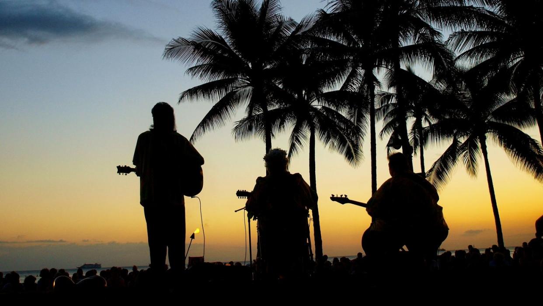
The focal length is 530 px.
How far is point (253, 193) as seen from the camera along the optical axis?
188 inches

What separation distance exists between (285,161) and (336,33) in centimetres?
1890

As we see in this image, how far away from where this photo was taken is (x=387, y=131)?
29.6 metres

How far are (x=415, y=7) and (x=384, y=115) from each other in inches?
464

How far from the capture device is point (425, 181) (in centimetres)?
434

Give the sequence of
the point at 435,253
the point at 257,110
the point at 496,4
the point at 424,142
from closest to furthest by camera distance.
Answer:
the point at 435,253 < the point at 496,4 < the point at 257,110 < the point at 424,142

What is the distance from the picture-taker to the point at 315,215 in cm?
2348

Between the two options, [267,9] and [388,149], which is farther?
[388,149]

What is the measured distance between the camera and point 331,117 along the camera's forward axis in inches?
955

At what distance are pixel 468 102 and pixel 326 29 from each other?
10.1m

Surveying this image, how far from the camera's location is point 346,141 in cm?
2423

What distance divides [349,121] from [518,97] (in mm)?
7084

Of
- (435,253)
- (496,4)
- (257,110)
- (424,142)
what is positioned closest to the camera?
(435,253)

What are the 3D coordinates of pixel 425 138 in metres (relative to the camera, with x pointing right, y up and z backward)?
(8.14, 0.76, -27.77)

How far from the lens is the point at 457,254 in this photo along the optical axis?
35.6 feet

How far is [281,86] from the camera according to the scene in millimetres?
23250

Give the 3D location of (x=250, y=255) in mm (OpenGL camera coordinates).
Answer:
(-263, -1292, -6668)

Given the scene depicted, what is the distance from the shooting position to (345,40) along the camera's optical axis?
75.7 feet

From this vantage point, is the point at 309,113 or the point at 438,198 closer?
the point at 438,198

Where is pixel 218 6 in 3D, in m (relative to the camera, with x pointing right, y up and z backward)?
(-2.18, 6.00, -21.61)

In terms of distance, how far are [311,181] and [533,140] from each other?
10.9 m

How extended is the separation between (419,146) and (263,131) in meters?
9.90

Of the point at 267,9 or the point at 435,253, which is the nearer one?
the point at 435,253
